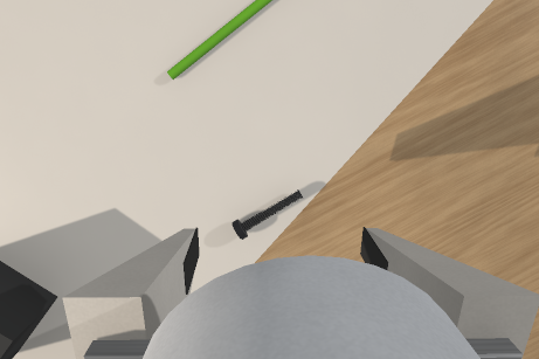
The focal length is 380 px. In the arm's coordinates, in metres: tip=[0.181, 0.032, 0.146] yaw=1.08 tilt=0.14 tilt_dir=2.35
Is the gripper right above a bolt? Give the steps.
Bolt: at (263, 215)
Where the gripper would land: (270, 211)
Gap right in the picture ≈ -0.004 m
Gap up in the picture ≈ -0.002 m
Picture right, in the arm's axes = (cos(yaw), sin(yaw)) = (cos(1.08), sin(1.08)) = (0.471, 0.882)
Picture up, in the arm's axes = (-sin(yaw), cos(yaw)) = (-0.882, 0.471)
Move = gap right × picture right + gap up × picture up = -0.004 × (0.471, 0.882) + (-0.002) × (-0.882, 0.471) = (0.000, -0.004) m
Goal = tip + move = (0.181, 0.032) + (0.000, -0.004) = (0.181, 0.028) m
Distance to move = √(0.000² + (-0.004)²) = 0.004 m
Lined up (within 0.02 m)? 0.004 < 0.02, so yes
